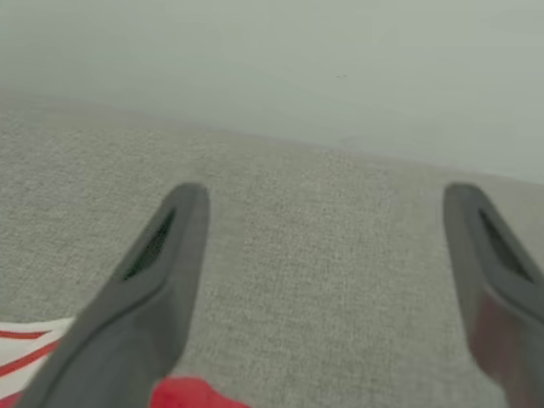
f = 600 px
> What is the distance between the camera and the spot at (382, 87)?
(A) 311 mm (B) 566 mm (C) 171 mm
(B) 566 mm
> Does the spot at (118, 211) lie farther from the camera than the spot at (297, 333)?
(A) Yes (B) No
(A) Yes
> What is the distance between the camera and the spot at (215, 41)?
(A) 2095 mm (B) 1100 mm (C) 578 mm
(C) 578 mm
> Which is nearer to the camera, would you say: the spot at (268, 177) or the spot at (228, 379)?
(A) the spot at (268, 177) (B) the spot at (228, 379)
(B) the spot at (228, 379)
